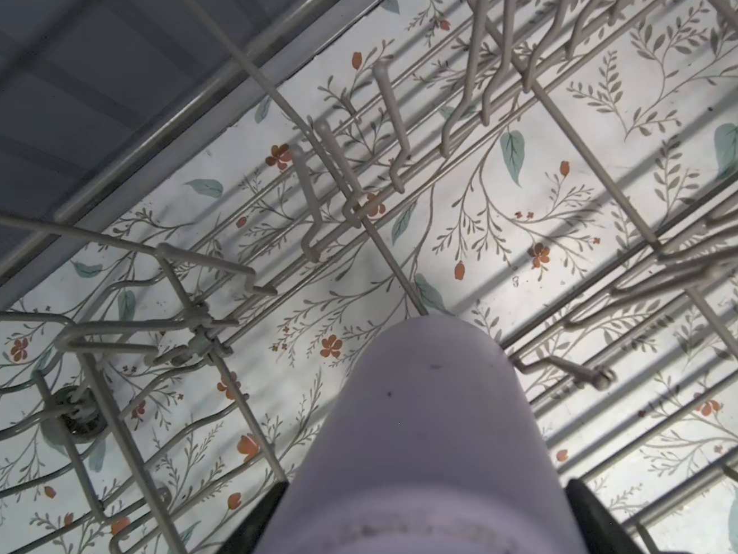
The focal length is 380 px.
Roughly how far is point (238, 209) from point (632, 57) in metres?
0.265

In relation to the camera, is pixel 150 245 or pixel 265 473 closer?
pixel 265 473

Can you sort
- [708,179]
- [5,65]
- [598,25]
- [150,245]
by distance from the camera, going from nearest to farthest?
[708,179] → [598,25] → [5,65] → [150,245]

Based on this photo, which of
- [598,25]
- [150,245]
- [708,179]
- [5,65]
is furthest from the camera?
[150,245]

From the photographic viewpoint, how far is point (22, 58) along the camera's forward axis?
240 mm

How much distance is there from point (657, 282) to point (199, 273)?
0.288m

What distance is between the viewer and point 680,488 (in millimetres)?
171

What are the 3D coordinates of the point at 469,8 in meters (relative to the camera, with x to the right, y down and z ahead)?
(0.066, -0.162, 0.239)

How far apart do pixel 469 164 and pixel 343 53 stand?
0.377 feet

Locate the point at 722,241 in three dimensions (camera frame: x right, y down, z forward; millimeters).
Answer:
(189, -18, 174)

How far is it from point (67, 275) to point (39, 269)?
0.095ft

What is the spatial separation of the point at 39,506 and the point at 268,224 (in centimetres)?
24.7

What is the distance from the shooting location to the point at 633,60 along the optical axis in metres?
0.204

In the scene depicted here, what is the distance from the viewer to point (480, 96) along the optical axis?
0.231m

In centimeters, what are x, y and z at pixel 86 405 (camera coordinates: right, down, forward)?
(-16.7, 7.3, 25.4)

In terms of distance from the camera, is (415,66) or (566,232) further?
(415,66)

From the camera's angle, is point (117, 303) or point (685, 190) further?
point (117, 303)

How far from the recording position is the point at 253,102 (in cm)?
28.3

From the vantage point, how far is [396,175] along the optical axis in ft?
0.789

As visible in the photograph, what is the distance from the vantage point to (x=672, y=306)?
178 mm

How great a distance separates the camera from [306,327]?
250 millimetres

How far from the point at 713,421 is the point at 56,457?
422mm

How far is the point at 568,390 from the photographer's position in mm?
195
